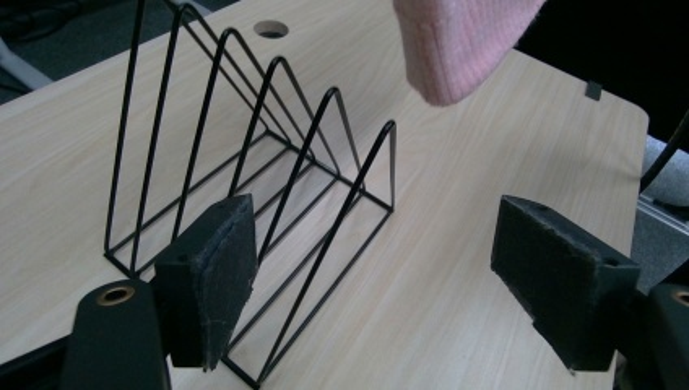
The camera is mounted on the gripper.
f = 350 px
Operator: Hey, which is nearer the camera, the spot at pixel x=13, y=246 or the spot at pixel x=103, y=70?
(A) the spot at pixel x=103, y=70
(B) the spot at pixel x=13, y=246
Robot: B
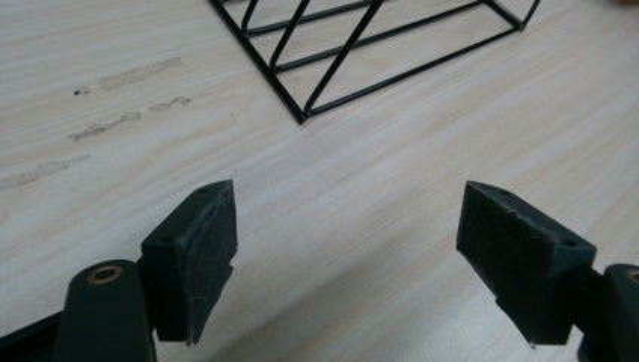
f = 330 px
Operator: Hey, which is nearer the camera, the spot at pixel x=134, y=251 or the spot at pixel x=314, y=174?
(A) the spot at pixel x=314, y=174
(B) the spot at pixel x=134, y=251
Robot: B
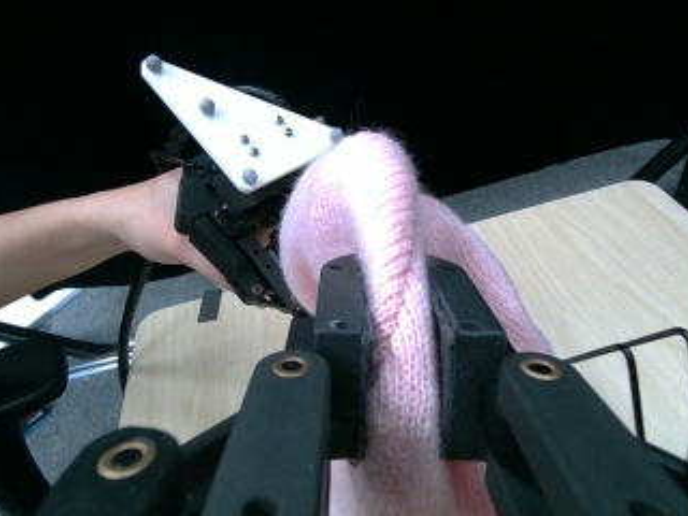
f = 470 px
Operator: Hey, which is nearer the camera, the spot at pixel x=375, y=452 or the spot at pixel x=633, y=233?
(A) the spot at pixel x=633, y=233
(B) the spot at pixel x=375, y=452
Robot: B
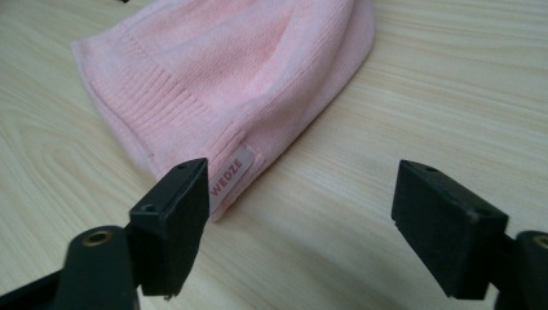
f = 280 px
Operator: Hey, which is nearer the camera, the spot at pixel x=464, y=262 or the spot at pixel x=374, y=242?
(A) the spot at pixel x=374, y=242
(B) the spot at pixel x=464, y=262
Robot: B
